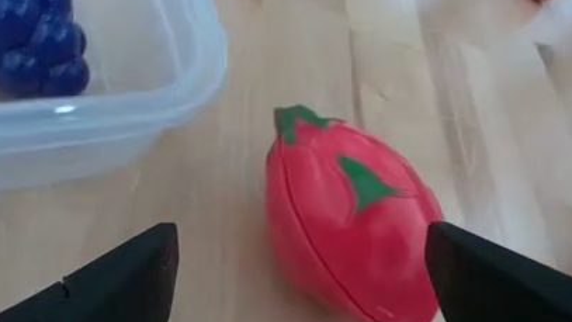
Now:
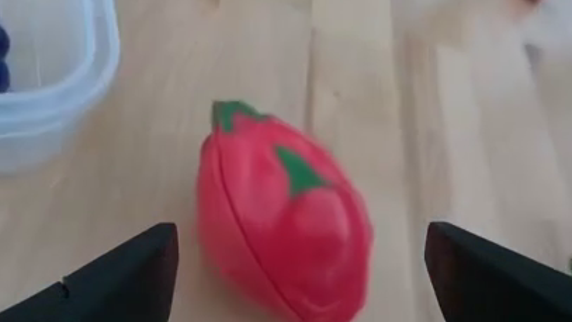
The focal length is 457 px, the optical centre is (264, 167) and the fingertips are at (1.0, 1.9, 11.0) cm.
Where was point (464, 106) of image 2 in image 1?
[493, 102]
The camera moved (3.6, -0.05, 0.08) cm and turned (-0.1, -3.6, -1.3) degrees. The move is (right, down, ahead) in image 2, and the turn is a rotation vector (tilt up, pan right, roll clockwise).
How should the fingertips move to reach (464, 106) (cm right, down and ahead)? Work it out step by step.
In image 1: (493, 102)
Lens distortion: small
With the camera's turn undone = (493, 102) rotated by (0.1, 3.6, 1.3) degrees = (532, 105)
Shift in x = 532 − 464 = 68 px
Pixels from centre = 532 − 264 = 268 px
Depth = (focal length × move right − pixels from centre × move ahead) ÷ shift = (457 × 3.6 − 268 × 0.08) ÷ 68 = (1645.2 − 21.44) ÷ 68 = 1623.76 ÷ 68 = 23.9 cm
Right of the camera = (x − centre x) × depth ÷ focal length = (464 − 264) × 23.9 ÷ 457 = 10.5 cm
Down from the camera = (y − centre y) × depth ÷ focal length = (106 − 167) × 23.9 ÷ 457 = -3.2 cm
Offset = (right, down, depth) − fingertips = (10.5, -3.2, 23.9) − (1.0, 1.9, 11.0) = (9.5, -5.1, 12.9) cm
Between the fingers? no
